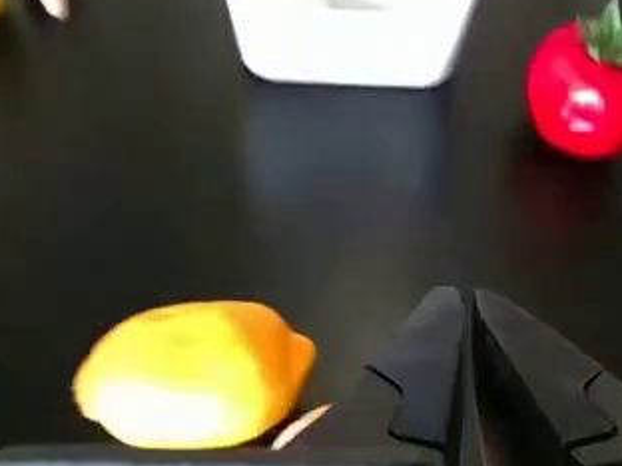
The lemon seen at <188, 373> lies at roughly 0.222 metres from the camera.
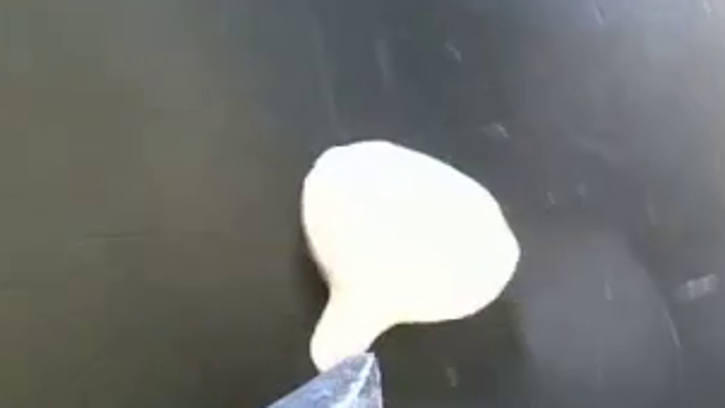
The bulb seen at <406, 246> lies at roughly 0.145 metres from the camera.
